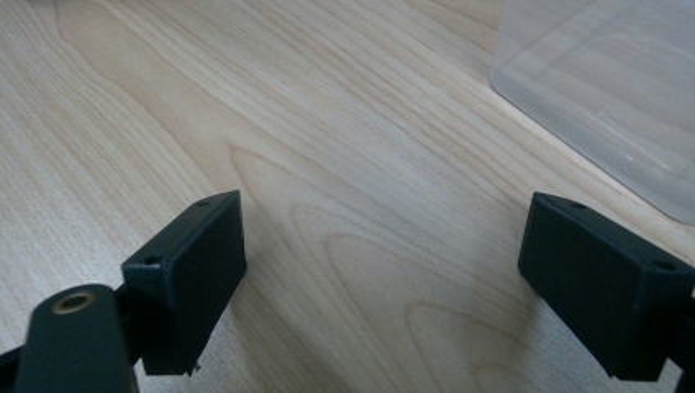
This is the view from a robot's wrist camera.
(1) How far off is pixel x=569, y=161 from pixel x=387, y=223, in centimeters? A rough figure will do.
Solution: 7cm
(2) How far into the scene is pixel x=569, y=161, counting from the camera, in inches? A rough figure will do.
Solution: 5in
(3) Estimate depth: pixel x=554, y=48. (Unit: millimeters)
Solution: 135mm
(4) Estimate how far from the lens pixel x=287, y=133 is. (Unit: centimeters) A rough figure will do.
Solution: 13cm
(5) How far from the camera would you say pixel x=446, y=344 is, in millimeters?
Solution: 96mm
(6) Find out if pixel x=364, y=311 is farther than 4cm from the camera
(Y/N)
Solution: Y
